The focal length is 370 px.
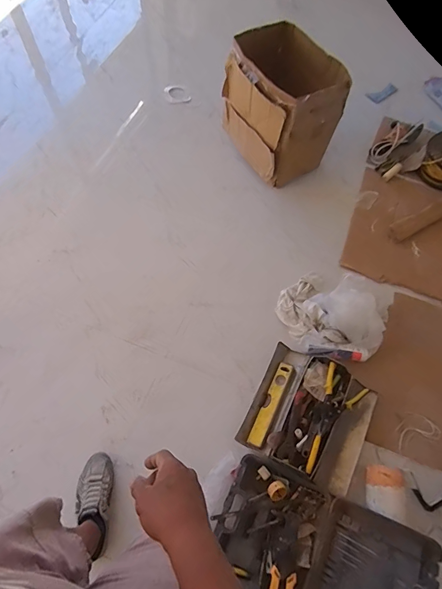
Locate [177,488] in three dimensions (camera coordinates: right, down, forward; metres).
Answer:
(-0.050, 0.223, 0.420)

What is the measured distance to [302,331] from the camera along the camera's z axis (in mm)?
1307

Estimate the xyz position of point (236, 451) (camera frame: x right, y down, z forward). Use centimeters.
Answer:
(4.9, 49.0, 114.0)

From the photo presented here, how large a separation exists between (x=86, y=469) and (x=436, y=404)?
113.5cm

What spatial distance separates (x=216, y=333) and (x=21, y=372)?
675 mm

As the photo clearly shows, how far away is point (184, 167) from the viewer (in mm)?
1571

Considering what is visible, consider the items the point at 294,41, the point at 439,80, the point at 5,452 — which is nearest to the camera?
the point at 5,452

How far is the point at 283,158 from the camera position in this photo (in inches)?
58.84

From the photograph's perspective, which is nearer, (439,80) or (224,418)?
(224,418)

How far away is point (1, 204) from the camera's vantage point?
4.966ft

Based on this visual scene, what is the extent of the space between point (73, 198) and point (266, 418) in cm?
115.0

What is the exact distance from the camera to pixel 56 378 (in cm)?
124.1

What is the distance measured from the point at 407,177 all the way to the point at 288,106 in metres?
0.738

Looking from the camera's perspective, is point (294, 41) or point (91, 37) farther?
point (91, 37)

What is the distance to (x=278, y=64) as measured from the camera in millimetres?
1435

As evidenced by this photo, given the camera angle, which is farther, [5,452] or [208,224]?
[208,224]

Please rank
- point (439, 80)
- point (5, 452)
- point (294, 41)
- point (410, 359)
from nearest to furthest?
point (5, 452) → point (410, 359) → point (294, 41) → point (439, 80)

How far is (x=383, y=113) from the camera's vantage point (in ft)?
6.065

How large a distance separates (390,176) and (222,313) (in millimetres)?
1032

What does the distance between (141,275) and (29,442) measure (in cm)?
66.7

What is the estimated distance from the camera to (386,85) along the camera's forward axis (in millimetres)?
1993

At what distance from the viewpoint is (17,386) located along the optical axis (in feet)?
3.979

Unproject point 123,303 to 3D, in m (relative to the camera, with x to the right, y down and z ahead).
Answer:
(-0.361, 0.034, 1.355)
